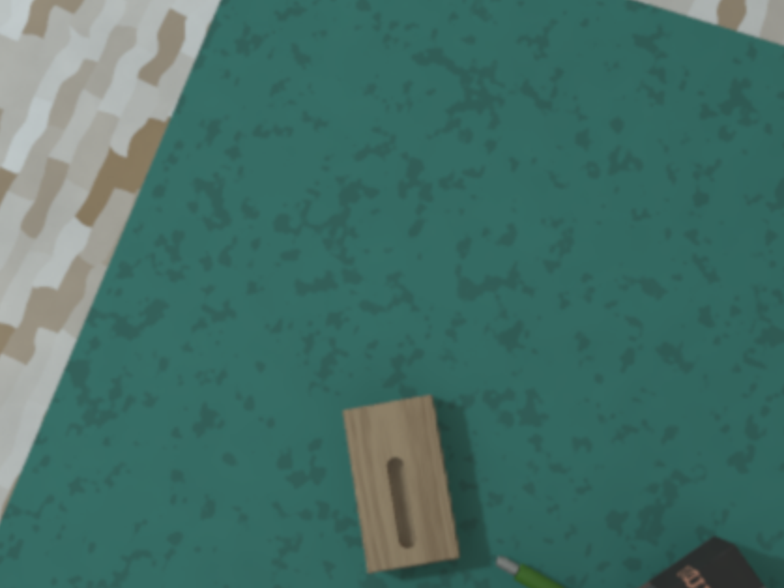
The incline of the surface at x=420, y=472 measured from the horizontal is 0 deg.
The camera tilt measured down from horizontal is 78 deg.
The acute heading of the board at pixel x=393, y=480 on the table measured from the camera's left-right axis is 81 deg.
